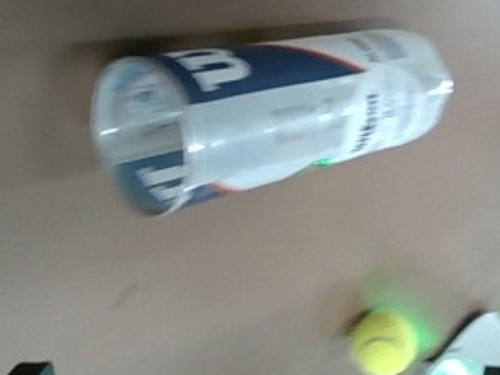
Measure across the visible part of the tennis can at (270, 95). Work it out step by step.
True size: about 7.0 cm
Edge pixels: (264, 43), (281, 180)
Size in the image = sqrt((281 - 264)^2 + (180 - 43)^2) = 138 px
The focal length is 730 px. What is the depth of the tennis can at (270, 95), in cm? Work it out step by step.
Distance = focal length * true size / size in the image = 730 * 7.0 / 138 = 37.0 cm
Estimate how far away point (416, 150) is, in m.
0.618
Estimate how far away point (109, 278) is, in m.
0.420
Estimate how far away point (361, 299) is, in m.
0.704
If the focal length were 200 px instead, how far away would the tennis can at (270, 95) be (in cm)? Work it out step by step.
Distance = focal length * true size / size in the image = 200 * 7.0 / 138 = 10.1 cm
